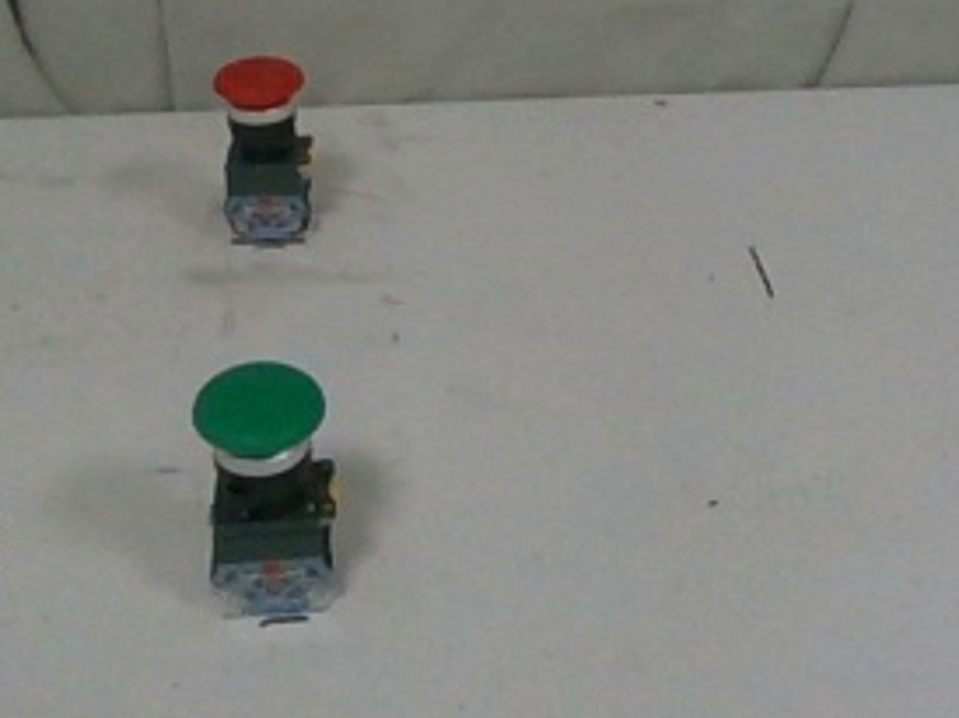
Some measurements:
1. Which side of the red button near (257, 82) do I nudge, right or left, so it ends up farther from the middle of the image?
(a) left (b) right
b
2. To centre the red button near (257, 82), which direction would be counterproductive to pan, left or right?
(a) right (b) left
a
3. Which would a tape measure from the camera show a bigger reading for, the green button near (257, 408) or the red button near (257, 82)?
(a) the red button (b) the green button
a
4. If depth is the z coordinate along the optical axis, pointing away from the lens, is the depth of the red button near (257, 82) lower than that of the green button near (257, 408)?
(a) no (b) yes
a
